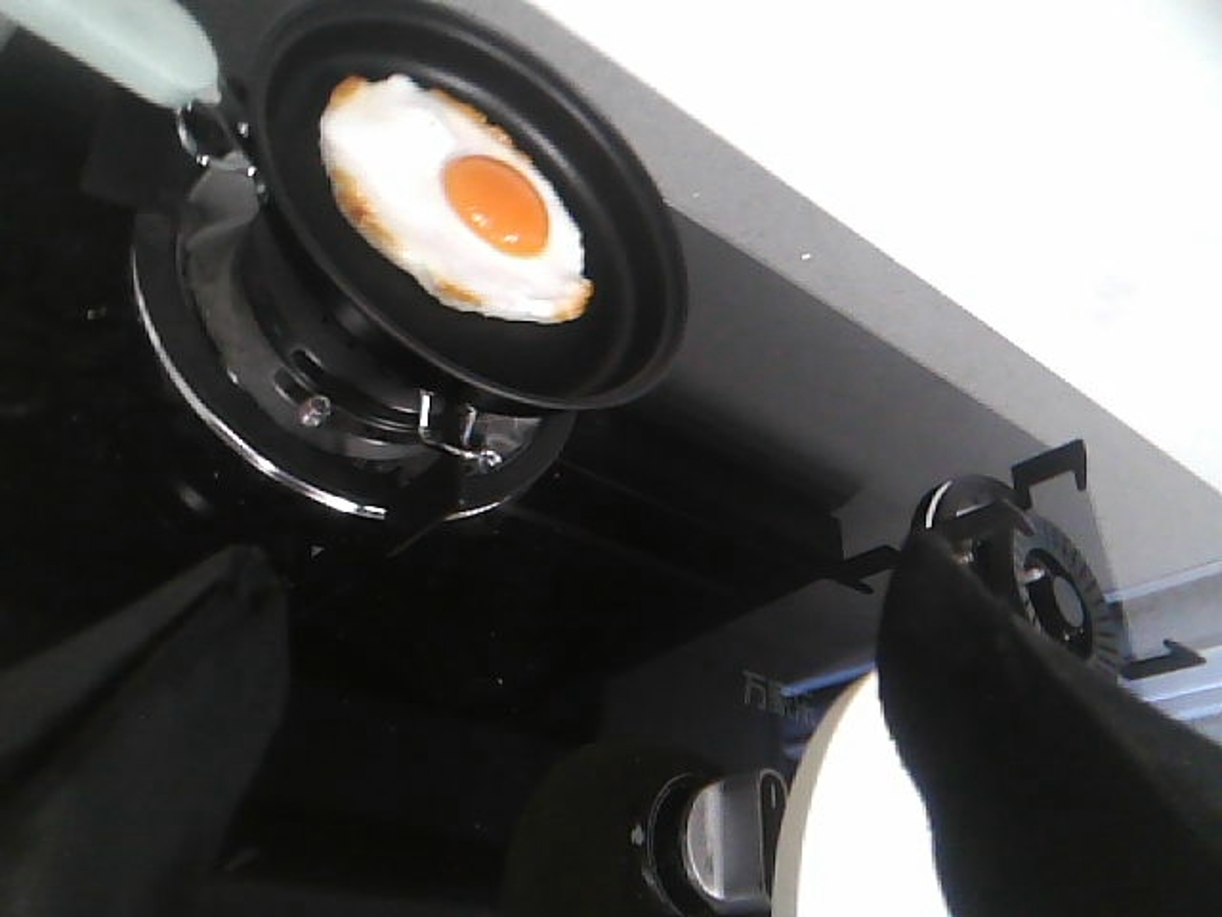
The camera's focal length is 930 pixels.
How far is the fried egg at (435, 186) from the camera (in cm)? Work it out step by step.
Physical span ≈ 10.8 cm
Edges: (330, 101), (585, 308)
Span in pixels = sqrt((585 - 330)^2 + (308 - 101)^2) = 328 px
Depth = focal length * physical span / span in pixels = 930 * 10.8 / 328 = 30.6 cm
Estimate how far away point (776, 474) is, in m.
0.48
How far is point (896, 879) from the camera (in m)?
0.30
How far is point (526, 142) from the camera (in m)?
0.37
